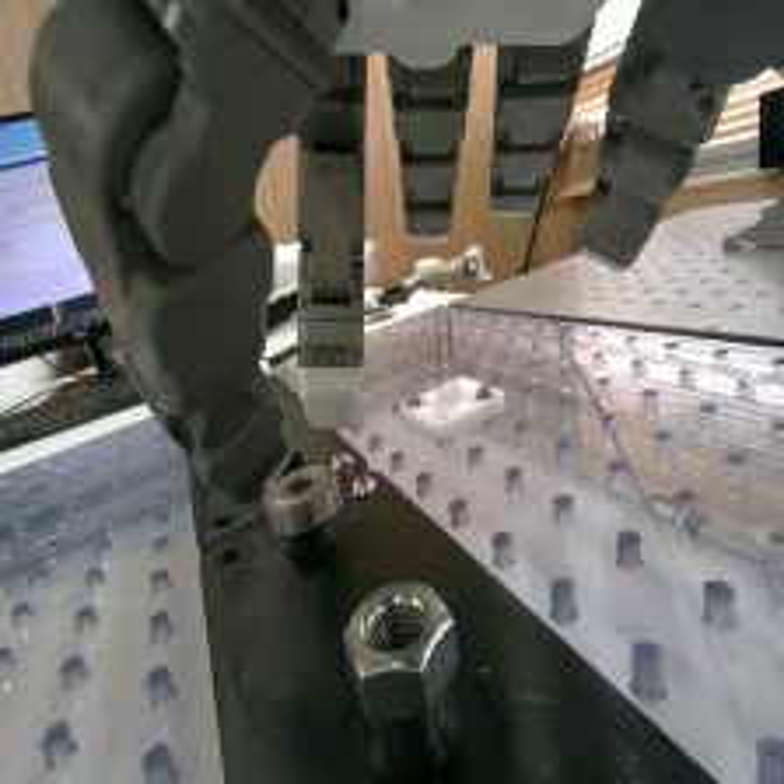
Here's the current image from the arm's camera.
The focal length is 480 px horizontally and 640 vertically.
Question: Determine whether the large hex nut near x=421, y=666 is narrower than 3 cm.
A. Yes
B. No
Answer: A

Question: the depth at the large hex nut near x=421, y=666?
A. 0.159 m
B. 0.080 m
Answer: B

